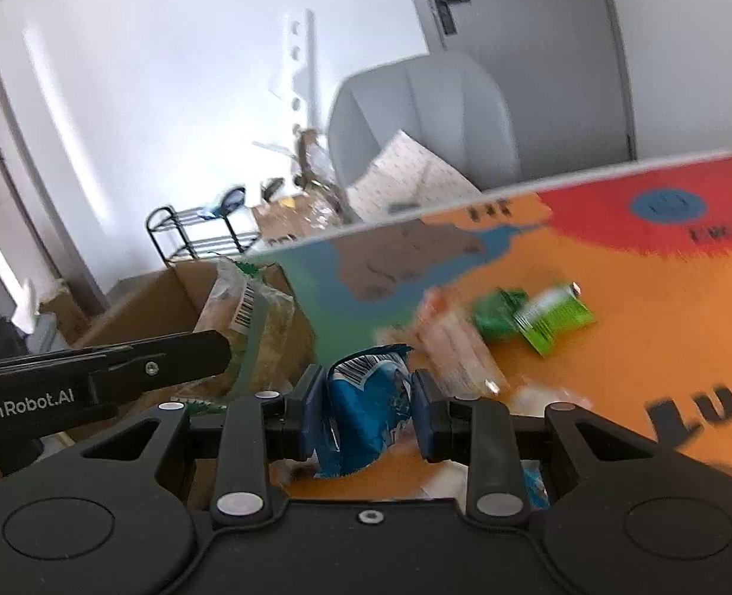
Input: Which one is farther, camera-wise: the cardboard box at (151, 300) or the spot at pixel (369, 114)?
Output: spot at pixel (369, 114)
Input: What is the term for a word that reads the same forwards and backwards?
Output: A palindrome
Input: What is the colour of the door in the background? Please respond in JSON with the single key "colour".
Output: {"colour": "grey"}
Input: How much distance lies between the cardboard box at (151, 300) and the blue snack packet at (364, 407), point to point in inches? Number only.
Output: 13.6
Input: Determine whether the blue snack packet at (364, 407) is positioned at a distance of less than 10 inches from the camera.
Output: Yes
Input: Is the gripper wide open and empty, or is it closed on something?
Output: Closed on an object
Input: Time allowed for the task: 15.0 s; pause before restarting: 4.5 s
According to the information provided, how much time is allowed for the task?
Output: The time allowed for the task is 15.0 s.
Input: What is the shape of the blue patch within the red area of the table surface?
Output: The blue patch is a rounded oval.
